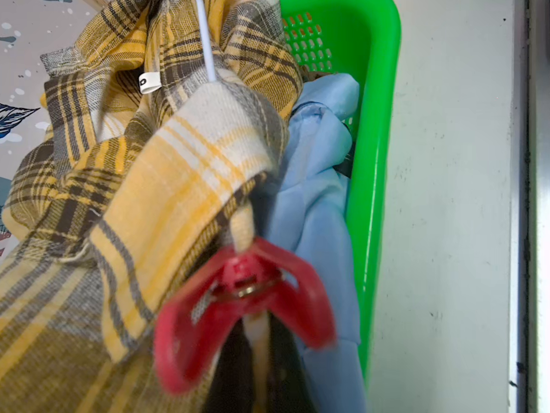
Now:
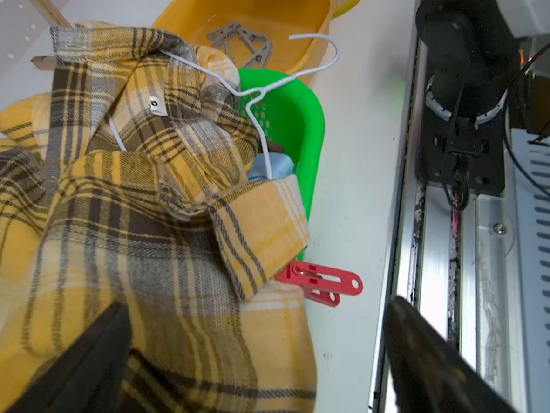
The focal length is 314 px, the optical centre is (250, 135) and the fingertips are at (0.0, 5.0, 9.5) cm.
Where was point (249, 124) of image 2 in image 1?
[283, 47]
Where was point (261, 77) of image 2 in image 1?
out of view
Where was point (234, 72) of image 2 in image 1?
out of view
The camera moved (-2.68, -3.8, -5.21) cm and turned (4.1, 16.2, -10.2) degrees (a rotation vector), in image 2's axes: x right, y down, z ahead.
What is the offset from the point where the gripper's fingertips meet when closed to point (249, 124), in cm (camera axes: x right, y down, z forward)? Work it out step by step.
Same point in image 1: (283, 47)
Lens distortion: small
With the camera's turn undone = (283, 47) rotated by (-4.1, -16.2, 10.2) degrees = (207, 70)
Parallax in y = 70 − 124 = -54 px
Pixels from centre = 70 − 135 = -65 px
Depth = (focal length × move down − pixels from centre × move ahead) / parallax = (314 × (-3.8) − (-65) × (-5.21)) / (-54) = (-1193.2 − 338.65) / (-54) = -1531.85 / (-54) = 28.4 cm
Right of the camera = (x − centre x) × depth / focal length = (249 − 250) × 28.4 / 314 = -0.1 cm
Down from the camera = (y − centre y) × depth / focal length = (124 − 135) × 28.4 / 314 = -1.0 cm
From the fingertips = (right, down, depth) − fingertips = (-0.1, -1.0, 28.4) − (0.0, 5.0, 9.5) = (-0.1, -6.0, 18.9) cm
Between the fingers? no
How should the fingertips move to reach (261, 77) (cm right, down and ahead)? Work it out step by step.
Same point in image 1: out of view, so can't triangulate
Depth ≈ 31.2 cm
Right of the camera ≈ 1.1 cm
Down from the camera ≈ -5.4 cm
From the fingertips = (right, down, depth) − fingertips = (1.1, -5.4, 31.2) − (0.0, 5.0, 9.5) = (1.1, -10.4, 21.7) cm
Between the fingers? no
